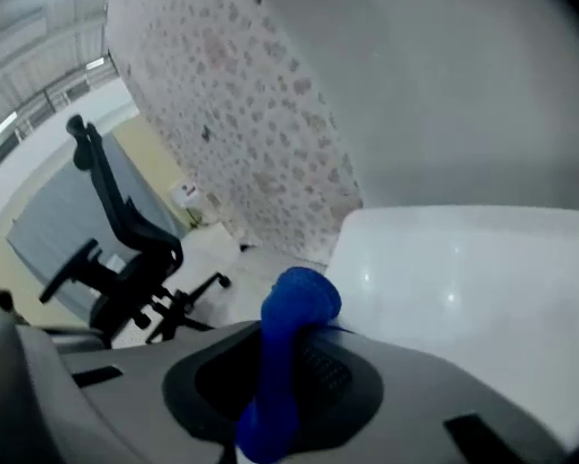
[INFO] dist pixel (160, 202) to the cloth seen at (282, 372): 258.1 centimetres
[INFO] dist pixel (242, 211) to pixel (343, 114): 85.2 centimetres
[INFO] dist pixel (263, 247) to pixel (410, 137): 99.6 centimetres
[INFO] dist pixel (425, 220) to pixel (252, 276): 87.6 centimetres
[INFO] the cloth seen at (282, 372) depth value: 8.7 centimetres
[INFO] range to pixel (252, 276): 90.5 centimetres
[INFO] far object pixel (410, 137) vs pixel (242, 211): Pixel (242, 211)
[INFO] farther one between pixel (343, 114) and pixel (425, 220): Pixel (343, 114)
